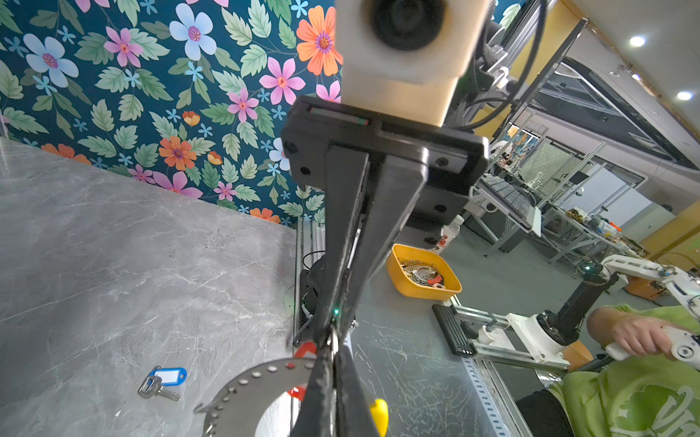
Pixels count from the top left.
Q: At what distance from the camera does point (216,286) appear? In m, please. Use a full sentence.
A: In this image, the depth of point (216,286) is roughly 0.499 m.
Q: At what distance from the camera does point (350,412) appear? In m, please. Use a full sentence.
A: In this image, the depth of point (350,412) is roughly 0.063 m.
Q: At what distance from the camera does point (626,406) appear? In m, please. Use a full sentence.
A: In this image, the depth of point (626,406) is roughly 0.638 m.
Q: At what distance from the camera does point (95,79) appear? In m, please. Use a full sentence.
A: In this image, the depth of point (95,79) is roughly 0.538 m.
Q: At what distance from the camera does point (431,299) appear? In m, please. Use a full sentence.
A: In this image, the depth of point (431,299) is roughly 0.783 m.
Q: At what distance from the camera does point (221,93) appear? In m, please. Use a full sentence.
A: In this image, the depth of point (221,93) is roughly 0.582 m.
